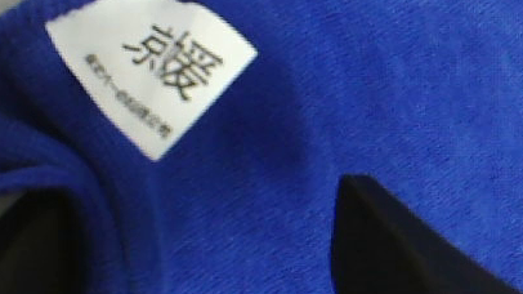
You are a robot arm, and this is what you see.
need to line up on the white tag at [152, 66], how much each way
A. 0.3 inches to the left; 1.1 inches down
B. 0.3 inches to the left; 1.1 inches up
B. 0.3 inches to the left; 1.1 inches up
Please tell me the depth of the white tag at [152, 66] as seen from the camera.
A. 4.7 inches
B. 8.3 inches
A. 4.7 inches
